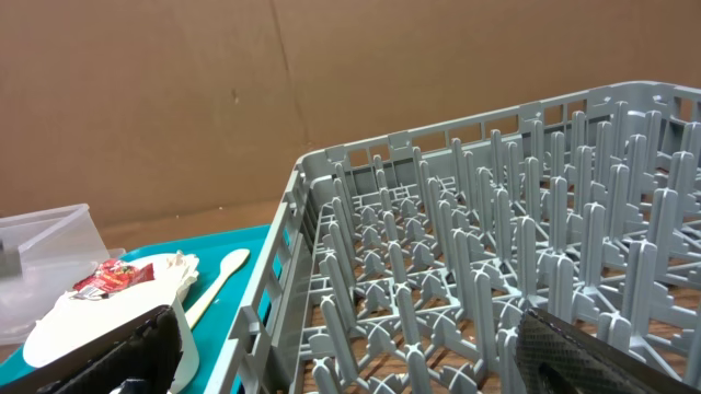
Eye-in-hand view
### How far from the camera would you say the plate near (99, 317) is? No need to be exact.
40 centimetres

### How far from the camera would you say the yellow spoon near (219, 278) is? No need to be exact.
45 centimetres

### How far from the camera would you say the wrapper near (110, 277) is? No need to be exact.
45 centimetres

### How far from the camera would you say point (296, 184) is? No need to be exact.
44 centimetres

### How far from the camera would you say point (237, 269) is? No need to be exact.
46 centimetres

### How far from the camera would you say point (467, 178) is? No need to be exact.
47 centimetres

